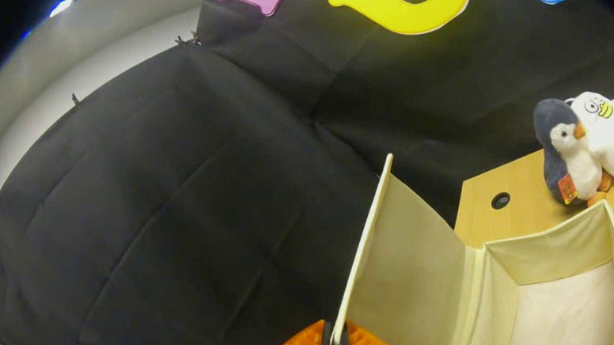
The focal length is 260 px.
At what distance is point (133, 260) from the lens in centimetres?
52.1

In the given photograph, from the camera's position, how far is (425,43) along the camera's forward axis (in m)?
0.511

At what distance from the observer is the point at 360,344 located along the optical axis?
9.3cm

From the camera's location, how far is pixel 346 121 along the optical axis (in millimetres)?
865

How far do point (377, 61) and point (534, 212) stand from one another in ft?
1.889

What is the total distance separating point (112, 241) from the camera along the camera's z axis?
51.6 centimetres

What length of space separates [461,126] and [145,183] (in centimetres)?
88.2

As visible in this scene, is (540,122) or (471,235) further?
(471,235)

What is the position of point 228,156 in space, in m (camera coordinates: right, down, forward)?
(-0.232, -0.061, 0.746)

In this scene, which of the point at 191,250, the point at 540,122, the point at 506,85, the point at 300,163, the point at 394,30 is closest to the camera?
the point at 540,122

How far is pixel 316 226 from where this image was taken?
0.773 metres

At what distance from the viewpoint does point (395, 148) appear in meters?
0.831

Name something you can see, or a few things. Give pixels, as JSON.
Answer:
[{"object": "grey-and-white penguin", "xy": [565, 151]}]

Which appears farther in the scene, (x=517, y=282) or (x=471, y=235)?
(x=471, y=235)

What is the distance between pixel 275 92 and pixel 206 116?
0.882 feet

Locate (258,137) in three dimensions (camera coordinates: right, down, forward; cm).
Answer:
(-15.3, -13.0, 80.6)

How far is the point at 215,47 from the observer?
88.7 cm

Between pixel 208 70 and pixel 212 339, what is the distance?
98.6 cm
